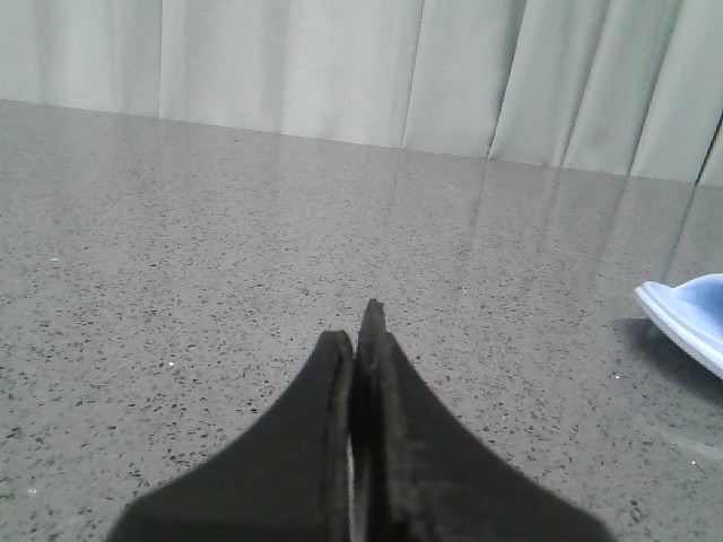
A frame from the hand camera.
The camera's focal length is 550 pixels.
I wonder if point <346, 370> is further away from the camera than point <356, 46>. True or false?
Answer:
False.
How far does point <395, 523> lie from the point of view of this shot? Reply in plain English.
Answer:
Depth: 2.4in.
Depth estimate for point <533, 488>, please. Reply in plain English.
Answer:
Somewhere near 2.6in.
